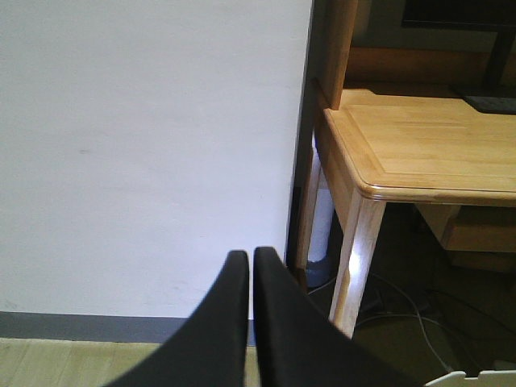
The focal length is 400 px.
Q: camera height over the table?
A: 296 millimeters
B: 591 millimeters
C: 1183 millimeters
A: A
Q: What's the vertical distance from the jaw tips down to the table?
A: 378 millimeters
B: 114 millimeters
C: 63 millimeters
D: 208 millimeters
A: D
